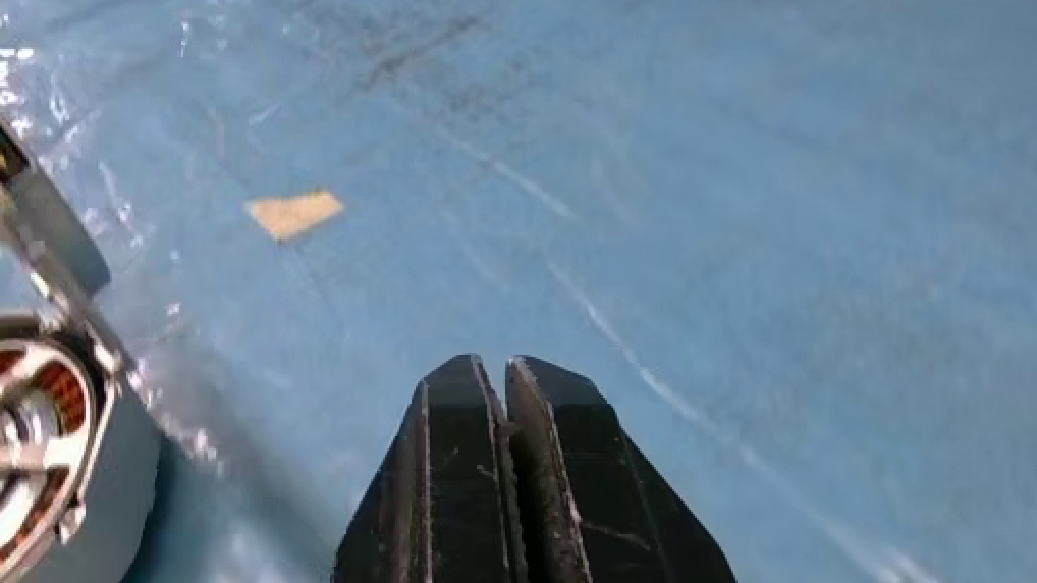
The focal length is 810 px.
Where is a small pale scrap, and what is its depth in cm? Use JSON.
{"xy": [294, 215], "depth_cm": 26.3}
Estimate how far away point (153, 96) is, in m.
0.353
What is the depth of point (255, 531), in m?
0.183
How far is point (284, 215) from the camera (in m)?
0.264
